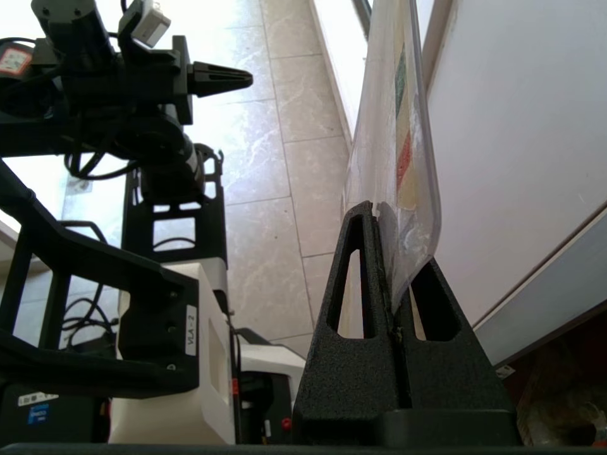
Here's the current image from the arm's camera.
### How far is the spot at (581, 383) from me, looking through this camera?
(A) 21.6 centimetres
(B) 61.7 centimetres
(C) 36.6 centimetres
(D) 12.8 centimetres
(C) 36.6 centimetres

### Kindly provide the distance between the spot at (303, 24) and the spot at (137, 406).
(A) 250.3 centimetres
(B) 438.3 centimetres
(A) 250.3 centimetres

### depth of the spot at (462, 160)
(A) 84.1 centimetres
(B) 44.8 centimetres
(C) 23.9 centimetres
(A) 84.1 centimetres

